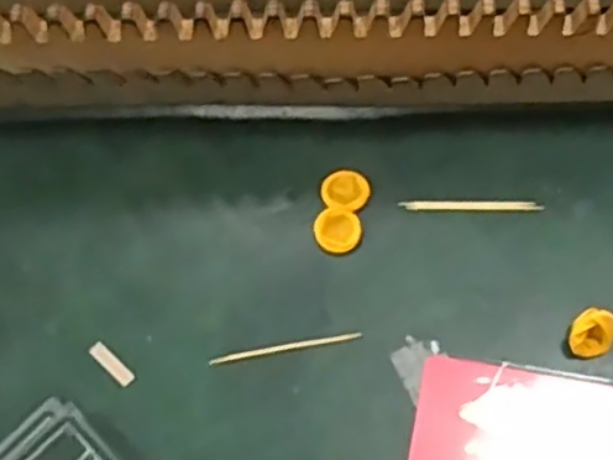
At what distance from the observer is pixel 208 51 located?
32.5cm

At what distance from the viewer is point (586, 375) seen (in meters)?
0.311

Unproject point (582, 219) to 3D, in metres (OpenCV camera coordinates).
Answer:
(0.125, -0.004, 0.338)

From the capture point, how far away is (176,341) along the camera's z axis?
0.340 meters

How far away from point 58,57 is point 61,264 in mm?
88

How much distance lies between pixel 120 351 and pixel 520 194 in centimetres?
18.3

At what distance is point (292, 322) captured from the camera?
33.6cm

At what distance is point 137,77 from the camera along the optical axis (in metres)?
0.346

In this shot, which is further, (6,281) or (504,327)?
(6,281)

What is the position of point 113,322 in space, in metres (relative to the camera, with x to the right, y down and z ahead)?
(-0.078, 0.037, 0.347)

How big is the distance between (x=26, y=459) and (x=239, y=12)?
187 millimetres

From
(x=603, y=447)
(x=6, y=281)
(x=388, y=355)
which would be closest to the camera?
(x=603, y=447)

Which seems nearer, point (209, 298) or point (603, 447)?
point (603, 447)

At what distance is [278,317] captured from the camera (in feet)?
1.108

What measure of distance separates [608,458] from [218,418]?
15.3cm

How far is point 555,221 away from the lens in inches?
13.31

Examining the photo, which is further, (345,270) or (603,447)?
(345,270)

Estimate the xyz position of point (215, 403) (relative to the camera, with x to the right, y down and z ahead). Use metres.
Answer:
(-0.034, 0.068, 0.327)

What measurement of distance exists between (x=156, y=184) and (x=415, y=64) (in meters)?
0.130

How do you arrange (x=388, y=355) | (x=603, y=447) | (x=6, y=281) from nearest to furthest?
(x=603, y=447) → (x=388, y=355) → (x=6, y=281)

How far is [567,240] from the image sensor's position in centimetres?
33.4

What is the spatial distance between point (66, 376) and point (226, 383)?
0.064 metres

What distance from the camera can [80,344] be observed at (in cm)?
34.4
